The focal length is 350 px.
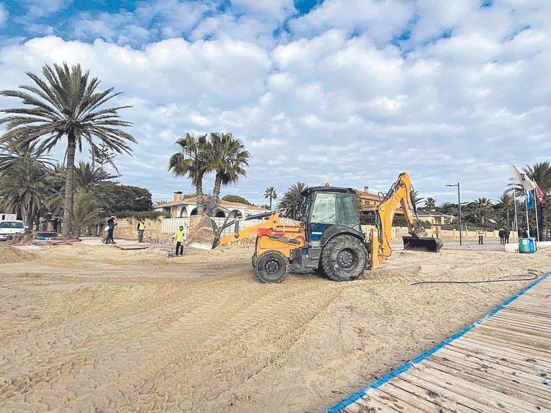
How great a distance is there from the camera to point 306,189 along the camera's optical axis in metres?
9.99

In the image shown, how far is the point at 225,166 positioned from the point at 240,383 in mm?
21508

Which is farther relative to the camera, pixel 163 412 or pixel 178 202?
pixel 178 202

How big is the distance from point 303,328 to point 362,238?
4.63 metres

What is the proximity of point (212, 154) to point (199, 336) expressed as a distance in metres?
20.5

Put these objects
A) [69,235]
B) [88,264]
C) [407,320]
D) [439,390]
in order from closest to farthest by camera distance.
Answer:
[439,390] → [407,320] → [88,264] → [69,235]

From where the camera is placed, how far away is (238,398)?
3.42 m

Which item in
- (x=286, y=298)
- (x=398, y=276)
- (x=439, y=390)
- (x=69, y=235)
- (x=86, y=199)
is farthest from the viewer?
(x=86, y=199)

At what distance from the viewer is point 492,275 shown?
10.8 metres

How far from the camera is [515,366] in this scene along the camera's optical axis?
3486 mm

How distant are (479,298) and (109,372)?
712 centimetres

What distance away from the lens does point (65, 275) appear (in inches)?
444

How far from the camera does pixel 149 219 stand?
1208 inches

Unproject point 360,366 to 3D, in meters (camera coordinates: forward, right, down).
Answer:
(4.02, 1.00, 1.88)

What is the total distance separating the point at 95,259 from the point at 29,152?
2170 cm

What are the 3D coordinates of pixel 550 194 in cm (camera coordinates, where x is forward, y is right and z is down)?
(3390, 2845, -118)

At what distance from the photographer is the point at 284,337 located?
5.09m

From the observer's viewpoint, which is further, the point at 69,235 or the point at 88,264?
the point at 69,235

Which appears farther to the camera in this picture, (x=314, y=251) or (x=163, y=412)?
(x=314, y=251)

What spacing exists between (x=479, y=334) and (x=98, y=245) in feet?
64.5

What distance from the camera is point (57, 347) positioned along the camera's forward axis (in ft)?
15.6

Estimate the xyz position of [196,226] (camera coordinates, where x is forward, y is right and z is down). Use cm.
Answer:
(2169, -472, 124)

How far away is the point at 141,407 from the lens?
3.30 meters
